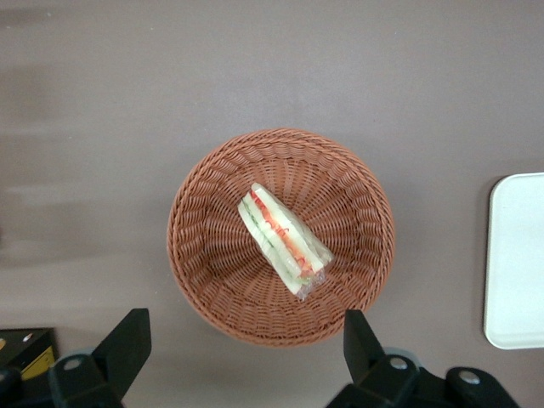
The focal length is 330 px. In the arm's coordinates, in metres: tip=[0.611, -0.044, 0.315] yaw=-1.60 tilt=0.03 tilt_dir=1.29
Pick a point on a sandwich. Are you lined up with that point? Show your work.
Sandwich: pixel (284, 240)
Spot straight below the gripper: (269, 221)
Offset right in the picture ~ 0.019 m
Offset up in the picture ~ -0.019 m
Picture right, in the arm's axes = (cos(yaw), sin(yaw)) = (cos(-1.60), sin(-1.60)) = (-0.029, -1.000)
Picture up, in the arm's axes = (-sin(yaw), cos(yaw)) = (1.000, -0.029)
Move = offset right * picture right + offset up * picture up = 0.019 * (-0.029, -1.000) + (-0.019) * (1.000, -0.029) = (-0.020, -0.018) m
Goal = tip + move = (0.611, -0.044) + (-0.020, -0.018) = (0.591, -0.062) m
Distance to move = sqrt((-0.020)**2 + (-0.018)**2) = 0.027 m
Lined up (within 0.02 m)? 0.027 >= 0.02, so no
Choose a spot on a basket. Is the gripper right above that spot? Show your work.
Basket: pixel (204, 255)
Spot straight below the gripper: (269, 221)
Offset right in the picture ~ -0.096 m
Offset up in the picture ~ -0.062 m
Picture right, in the arm's axes = (cos(yaw), sin(yaw)) = (cos(-1.60), sin(-1.60)) = (-0.029, -1.000)
Picture up, in the arm's axes = (-sin(yaw), cos(yaw)) = (1.000, -0.029)
Move = offset right * picture right + offset up * picture up = -0.096 * (-0.029, -1.000) + (-0.062) * (1.000, -0.029) = (-0.059, 0.098) m
Goal = tip + move = (0.611, -0.044) + (-0.059, 0.098) = (0.552, 0.054) m
Distance to move = sqrt((-0.059)**2 + 0.098**2) = 0.114 m
Lined up (within 0.02 m)? 0.114 >= 0.02, so no
